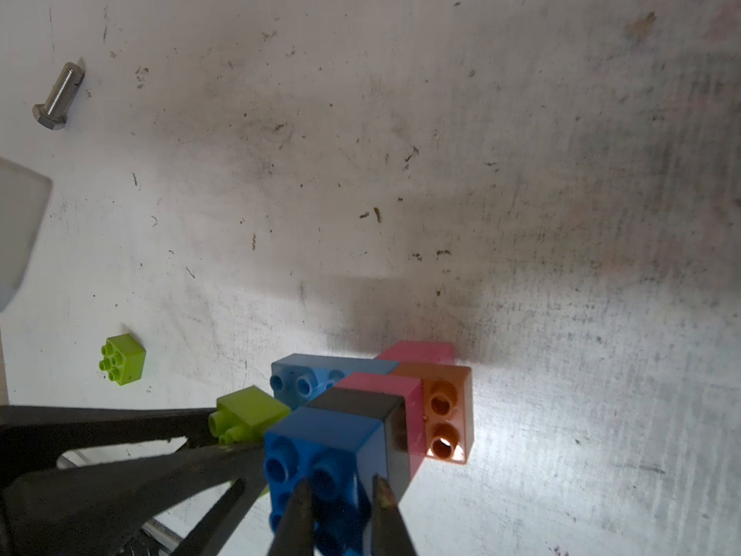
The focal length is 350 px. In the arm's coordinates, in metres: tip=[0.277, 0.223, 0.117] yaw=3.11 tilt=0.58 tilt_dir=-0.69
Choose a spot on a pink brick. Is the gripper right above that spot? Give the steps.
Pink brick: at (407, 351)
Spot straight below the gripper: (346, 502)
Error right in the image: about -0.015 m (measured in the arm's xy plane; from this camera angle, the point appears right of the landing spot)
Error up in the image: about 0.016 m
Image right, in the arm's axes = (cos(yaw), sin(yaw)) = (cos(3.11), sin(3.11)) = (-1.000, 0.032)
Image up, in the arm's axes = (-sin(yaw), cos(yaw)) = (-0.032, -1.000)
Move = error right * image right + error up * image up = -0.015 * (-1.000, 0.032) + 0.016 * (-0.032, -1.000) = (0.014, -0.016) m
Goal = tip + move = (0.277, 0.223) + (0.014, -0.016) = (0.291, 0.207) m
Length of the move = sqrt(0.014^2 + (-0.016)^2) = 0.021 m
Lined up (within 0.02 m)? 0.021 >= 0.02, so no
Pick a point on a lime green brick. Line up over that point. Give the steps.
Lime green brick: at (124, 355)
Spot straight below the gripper: (346, 502)
Error right in the image: about -0.278 m
Error up in the image: about -0.020 m (measured in the arm's xy plane; from this camera angle, the point appears above the landing spot)
Image right, in the arm's axes = (cos(yaw), sin(yaw)) = (cos(3.11), sin(3.11)) = (-1.000, 0.032)
Image up, in the arm's axes = (-sin(yaw), cos(yaw)) = (-0.032, -1.000)
Move = error right * image right + error up * image up = -0.278 * (-1.000, 0.032) + (-0.020) * (-0.032, -1.000) = (0.279, 0.011) m
Goal = tip + move = (0.277, 0.223) + (0.279, 0.011) = (0.556, 0.234) m
Length of the move = sqrt(0.279^2 + 0.011^2) = 0.279 m
Lined up before moving (within 0.02 m)? 0.279 >= 0.02, so no
